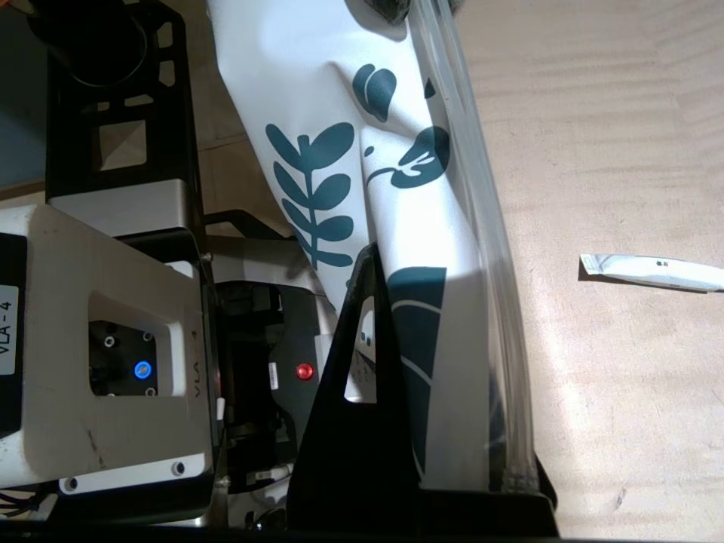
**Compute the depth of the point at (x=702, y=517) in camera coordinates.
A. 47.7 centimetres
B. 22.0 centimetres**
B

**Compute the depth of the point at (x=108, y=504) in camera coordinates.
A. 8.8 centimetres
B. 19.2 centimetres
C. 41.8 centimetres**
C

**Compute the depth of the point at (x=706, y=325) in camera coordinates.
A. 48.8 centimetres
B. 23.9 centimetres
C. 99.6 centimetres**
B

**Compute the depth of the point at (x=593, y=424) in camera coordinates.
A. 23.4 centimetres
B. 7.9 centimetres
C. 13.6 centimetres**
A

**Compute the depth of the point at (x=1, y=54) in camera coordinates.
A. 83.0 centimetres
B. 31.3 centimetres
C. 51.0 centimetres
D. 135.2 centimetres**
A

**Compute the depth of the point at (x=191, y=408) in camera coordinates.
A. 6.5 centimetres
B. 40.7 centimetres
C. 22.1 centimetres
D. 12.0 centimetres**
B

